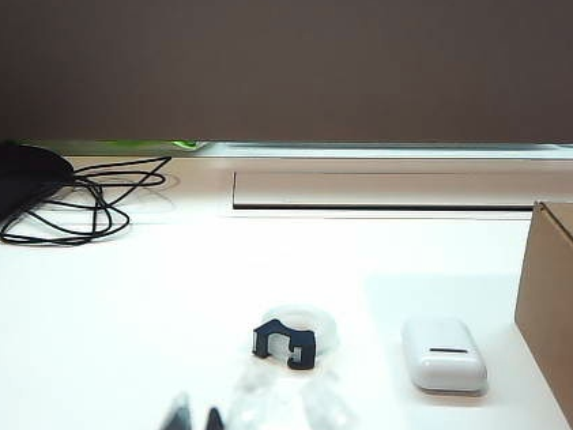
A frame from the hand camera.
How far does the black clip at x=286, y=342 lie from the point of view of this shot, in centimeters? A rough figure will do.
Looks like 38 centimeters.
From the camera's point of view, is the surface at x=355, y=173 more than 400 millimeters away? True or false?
true
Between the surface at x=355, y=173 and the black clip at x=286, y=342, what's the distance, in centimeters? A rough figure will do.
About 32 centimeters apart.
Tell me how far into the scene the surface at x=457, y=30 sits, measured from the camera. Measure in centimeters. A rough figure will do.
That's 64 centimeters.
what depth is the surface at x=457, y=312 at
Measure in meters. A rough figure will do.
Roughly 0.44 meters.
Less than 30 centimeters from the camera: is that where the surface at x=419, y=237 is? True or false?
false
